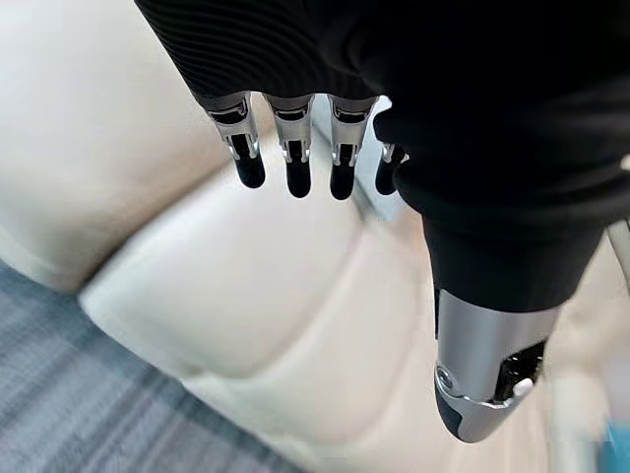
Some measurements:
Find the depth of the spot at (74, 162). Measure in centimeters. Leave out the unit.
25.9
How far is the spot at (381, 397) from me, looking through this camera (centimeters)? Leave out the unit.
41.9
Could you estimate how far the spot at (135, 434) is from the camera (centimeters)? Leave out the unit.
51.8
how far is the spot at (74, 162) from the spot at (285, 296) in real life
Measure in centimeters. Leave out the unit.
23.1
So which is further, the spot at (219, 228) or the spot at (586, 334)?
spot at (586, 334)
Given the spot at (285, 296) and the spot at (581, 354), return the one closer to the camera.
spot at (285, 296)
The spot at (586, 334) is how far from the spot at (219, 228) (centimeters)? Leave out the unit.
99.9
